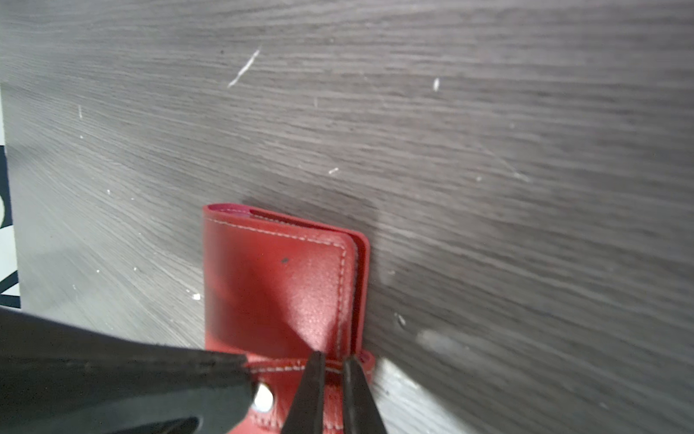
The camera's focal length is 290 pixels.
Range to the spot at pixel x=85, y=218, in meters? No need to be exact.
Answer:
0.23m
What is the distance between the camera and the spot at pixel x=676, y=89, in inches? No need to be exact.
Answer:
2in
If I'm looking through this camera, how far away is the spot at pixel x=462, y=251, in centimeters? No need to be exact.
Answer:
8cm
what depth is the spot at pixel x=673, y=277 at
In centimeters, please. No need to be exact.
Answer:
6cm
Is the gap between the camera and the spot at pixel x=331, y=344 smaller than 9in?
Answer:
yes
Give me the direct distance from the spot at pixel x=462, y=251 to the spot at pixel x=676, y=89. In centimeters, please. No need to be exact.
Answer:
5cm
